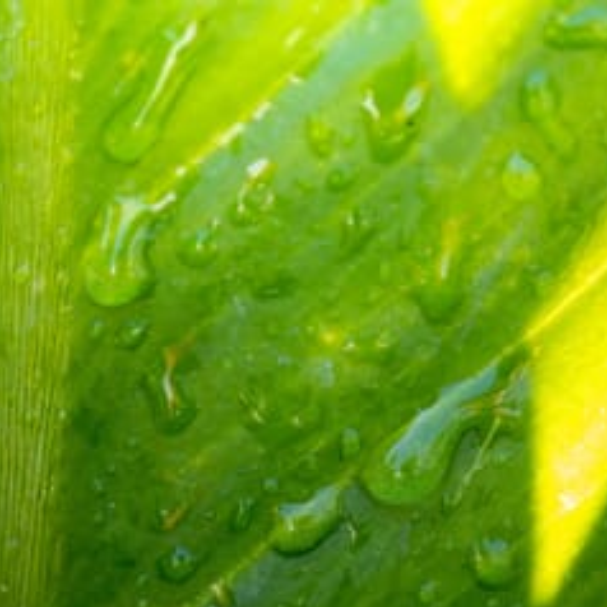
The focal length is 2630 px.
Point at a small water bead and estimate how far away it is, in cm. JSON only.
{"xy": [439, 437], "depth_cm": 13.7}
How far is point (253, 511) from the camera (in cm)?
13.9
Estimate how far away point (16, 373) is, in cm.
13.8
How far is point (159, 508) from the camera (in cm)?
13.8
